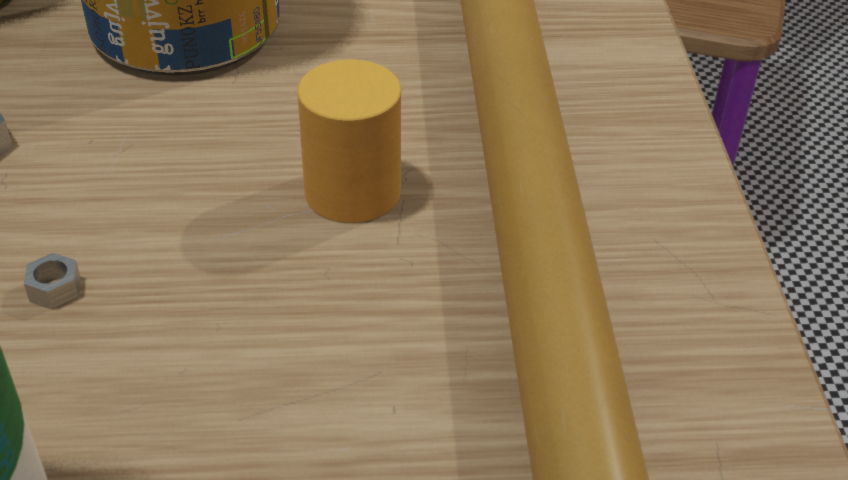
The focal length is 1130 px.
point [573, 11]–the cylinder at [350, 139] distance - 14.1 cm.
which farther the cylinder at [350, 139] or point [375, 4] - Point [375, 4].
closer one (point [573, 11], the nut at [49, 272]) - The nut at [49, 272].
